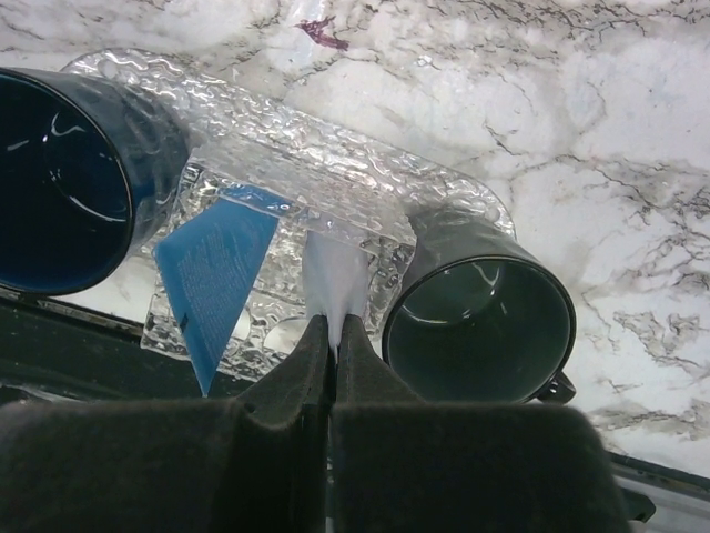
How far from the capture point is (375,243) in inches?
7.35

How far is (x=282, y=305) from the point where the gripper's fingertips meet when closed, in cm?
5.9

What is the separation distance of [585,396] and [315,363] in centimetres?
31.0

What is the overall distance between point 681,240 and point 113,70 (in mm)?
360

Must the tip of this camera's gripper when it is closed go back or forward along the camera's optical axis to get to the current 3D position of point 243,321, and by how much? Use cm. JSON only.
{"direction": "forward", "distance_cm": 5.2}

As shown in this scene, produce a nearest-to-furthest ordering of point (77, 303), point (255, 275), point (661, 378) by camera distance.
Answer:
point (255, 275)
point (77, 303)
point (661, 378)

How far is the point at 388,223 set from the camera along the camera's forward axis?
0.198m

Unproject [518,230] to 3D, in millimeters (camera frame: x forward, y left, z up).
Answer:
(277, -102, 25)

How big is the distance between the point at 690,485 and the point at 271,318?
422 millimetres

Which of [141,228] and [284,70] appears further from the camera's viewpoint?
[284,70]

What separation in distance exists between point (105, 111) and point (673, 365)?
1.310 feet

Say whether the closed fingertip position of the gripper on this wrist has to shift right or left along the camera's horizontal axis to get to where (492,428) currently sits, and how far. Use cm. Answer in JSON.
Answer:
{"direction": "right", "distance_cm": 1.6}

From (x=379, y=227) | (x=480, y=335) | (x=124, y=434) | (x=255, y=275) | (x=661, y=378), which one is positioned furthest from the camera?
(x=661, y=378)

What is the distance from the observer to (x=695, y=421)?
0.353 meters

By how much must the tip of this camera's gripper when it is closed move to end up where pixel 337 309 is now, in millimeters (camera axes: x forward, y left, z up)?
(-13, 1, 7)

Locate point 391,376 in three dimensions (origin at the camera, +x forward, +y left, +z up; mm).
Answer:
(92, -7, -23)

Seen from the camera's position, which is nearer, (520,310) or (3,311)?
(520,310)

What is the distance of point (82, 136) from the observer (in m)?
0.229

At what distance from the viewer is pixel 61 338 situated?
11.71 inches

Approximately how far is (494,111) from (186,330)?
0.682 feet

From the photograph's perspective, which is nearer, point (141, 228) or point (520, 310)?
point (141, 228)

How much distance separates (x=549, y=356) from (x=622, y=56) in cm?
17.1

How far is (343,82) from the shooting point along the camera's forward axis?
23.7 cm

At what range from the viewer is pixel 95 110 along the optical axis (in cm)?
16.2

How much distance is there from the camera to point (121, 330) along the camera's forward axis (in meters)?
0.298

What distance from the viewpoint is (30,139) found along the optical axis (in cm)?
20.9

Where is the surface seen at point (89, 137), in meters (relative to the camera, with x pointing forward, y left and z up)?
(0.231, 0.144, 0.071)
